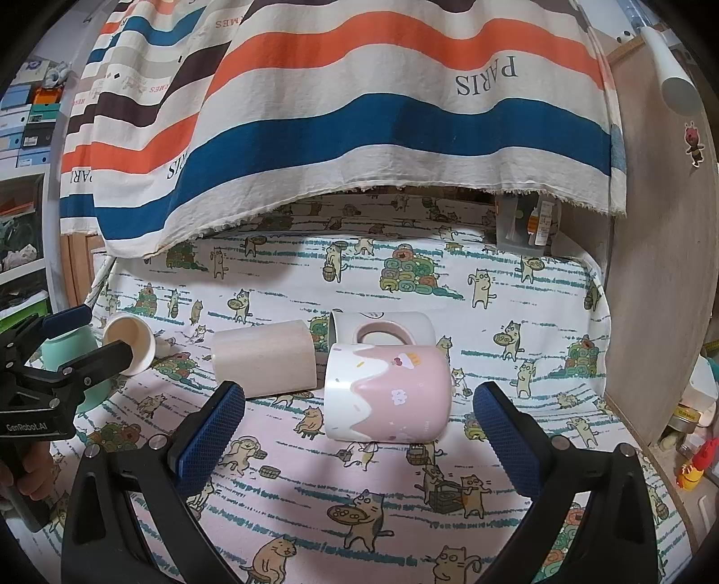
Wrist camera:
> what is distance of pixel (313, 391) to the camera
Approx. 286 millimetres.
> distance camera pixel (423, 177)
Approx. 298 millimetres.
> What is the distance between pixel (383, 539) and pixel (461, 422), measured point to point?
Approx. 147 millimetres.
> How far away does pixel (461, 422) sit from the point where this was shot?
Approx. 241 millimetres.
> Where along the depth axis is pixel (241, 156), counting from the camera?
Approx. 255 millimetres.
> How far do you reckon pixel (313, 391) is from pixel (348, 323)?
Approx. 85 millimetres.
> Pixel (212, 227) and pixel (241, 156): distance?
Approx. 89 millimetres.
